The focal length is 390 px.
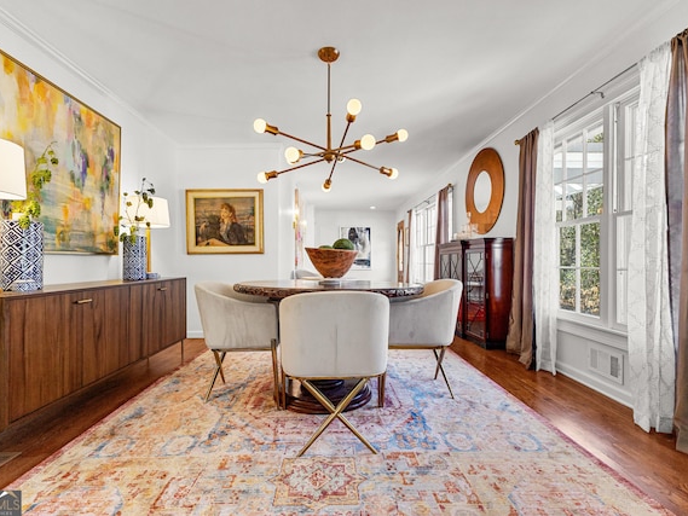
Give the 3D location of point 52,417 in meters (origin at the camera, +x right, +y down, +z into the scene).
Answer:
(-1.82, 1.00, 2.35)

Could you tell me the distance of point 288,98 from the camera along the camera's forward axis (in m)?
3.55

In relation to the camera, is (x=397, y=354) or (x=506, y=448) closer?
(x=506, y=448)

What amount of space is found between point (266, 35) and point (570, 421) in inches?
121

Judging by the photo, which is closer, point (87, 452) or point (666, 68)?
point (87, 452)

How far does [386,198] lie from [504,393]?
6.98 meters

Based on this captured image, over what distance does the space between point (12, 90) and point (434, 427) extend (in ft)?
10.5

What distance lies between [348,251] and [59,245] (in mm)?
2052

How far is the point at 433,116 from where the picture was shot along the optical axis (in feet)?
13.3

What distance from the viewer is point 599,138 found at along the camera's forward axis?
10.3 ft

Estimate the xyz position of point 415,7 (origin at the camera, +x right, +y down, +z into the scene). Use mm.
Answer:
(414, -1462, 2273)

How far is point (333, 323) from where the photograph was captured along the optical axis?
1.84 meters

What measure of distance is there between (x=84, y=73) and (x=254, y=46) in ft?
4.72

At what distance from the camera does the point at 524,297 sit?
3.69 metres

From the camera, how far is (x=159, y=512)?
1439mm

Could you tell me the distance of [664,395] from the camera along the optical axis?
2.21 m

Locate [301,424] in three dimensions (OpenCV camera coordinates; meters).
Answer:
(-0.25, 0.97, 2.24)

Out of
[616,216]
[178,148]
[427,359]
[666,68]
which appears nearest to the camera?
[666,68]

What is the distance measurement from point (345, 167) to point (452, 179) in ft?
5.68

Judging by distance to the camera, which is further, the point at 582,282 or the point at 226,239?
the point at 226,239

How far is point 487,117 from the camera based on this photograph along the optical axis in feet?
13.5

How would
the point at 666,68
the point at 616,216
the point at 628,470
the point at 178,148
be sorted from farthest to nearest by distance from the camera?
the point at 178,148, the point at 616,216, the point at 666,68, the point at 628,470

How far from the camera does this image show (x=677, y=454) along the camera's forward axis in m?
1.96
